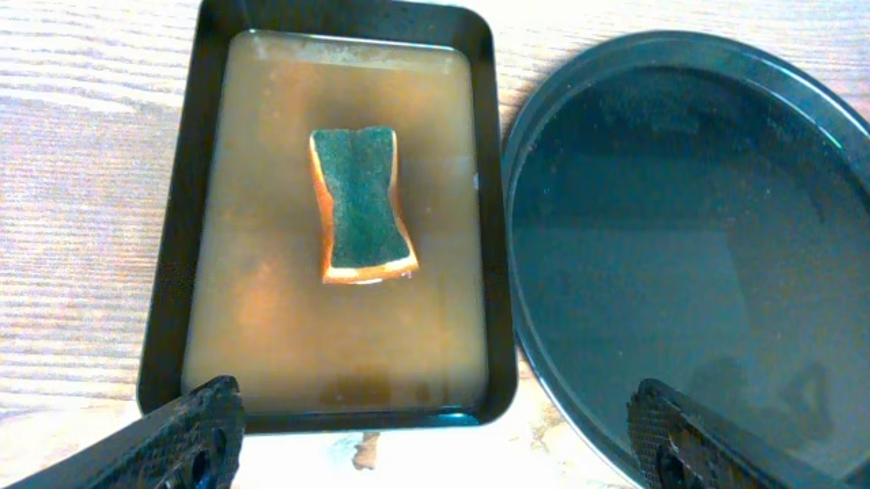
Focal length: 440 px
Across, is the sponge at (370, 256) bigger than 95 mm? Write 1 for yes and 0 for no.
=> 0
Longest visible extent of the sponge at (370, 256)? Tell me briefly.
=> Around 92 mm long.
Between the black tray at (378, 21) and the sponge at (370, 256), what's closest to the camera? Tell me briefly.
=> Looks like the sponge.
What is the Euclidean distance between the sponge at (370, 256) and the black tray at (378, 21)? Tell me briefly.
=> Roughly 172 mm in a straight line.
